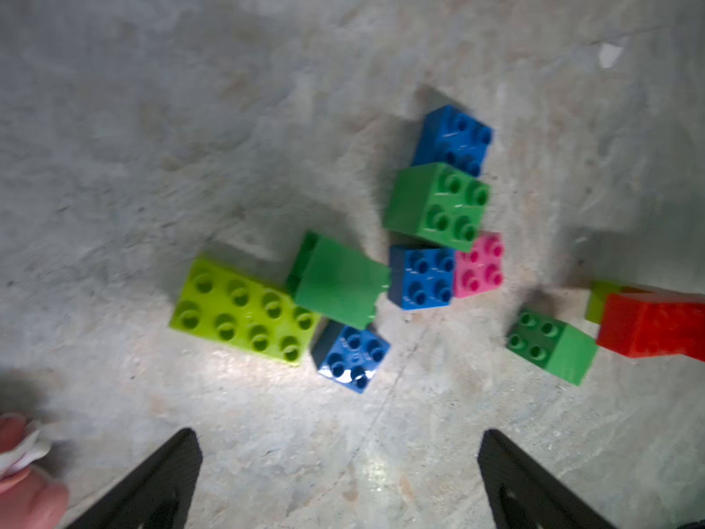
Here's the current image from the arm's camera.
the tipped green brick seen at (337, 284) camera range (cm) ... 13.6
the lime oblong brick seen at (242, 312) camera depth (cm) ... 13.5
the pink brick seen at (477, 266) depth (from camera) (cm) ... 17.7
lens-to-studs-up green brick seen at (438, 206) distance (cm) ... 13.8
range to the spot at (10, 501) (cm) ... 11.2
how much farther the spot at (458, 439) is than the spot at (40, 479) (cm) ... 10.5
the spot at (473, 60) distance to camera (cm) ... 17.4
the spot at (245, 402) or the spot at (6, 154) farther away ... spot at (245, 402)
